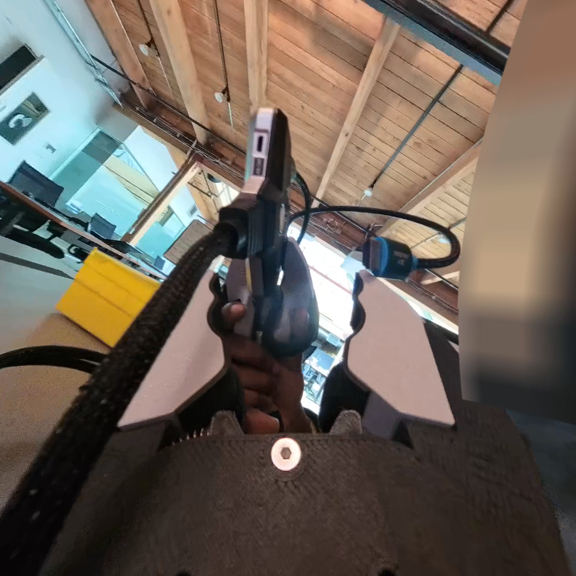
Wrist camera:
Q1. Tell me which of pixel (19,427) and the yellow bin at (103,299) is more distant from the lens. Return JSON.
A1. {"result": "yellow bin at (103,299)"}

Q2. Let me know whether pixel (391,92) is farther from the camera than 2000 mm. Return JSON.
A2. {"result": true}

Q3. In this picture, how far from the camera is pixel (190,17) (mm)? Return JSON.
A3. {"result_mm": 2858}

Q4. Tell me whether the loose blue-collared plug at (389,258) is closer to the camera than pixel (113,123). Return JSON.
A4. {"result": true}

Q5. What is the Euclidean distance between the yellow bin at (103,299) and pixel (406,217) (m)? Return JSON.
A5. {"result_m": 0.409}

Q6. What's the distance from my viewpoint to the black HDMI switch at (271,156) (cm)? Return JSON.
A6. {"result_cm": 11.9}

